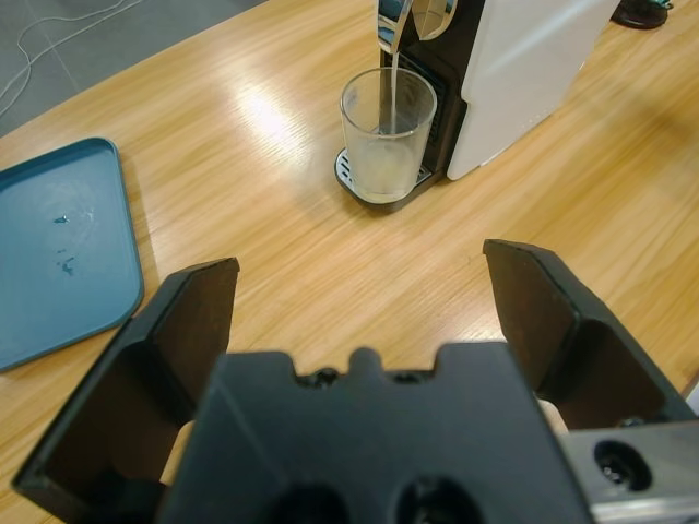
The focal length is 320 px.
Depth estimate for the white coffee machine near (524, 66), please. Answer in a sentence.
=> The range from the camera to the white coffee machine near (524, 66) is 25.1 centimetres.
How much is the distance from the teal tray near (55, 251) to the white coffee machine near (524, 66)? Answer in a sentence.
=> The 3D distance between the teal tray near (55, 251) and the white coffee machine near (524, 66) comes to 46.0 centimetres.
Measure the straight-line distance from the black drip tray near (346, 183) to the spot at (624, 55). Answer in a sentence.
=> The vector from the black drip tray near (346, 183) to the spot at (624, 55) has a length of 43.8 centimetres.
